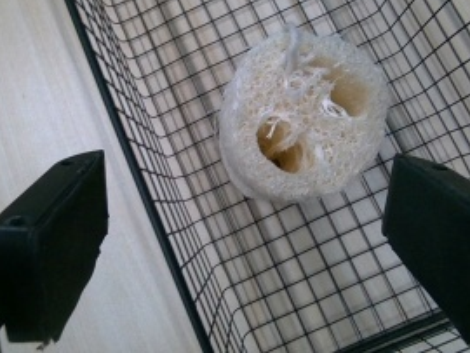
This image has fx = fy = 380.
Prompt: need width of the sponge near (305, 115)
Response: 0.061 m

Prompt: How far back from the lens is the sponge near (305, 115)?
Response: 0.137 m

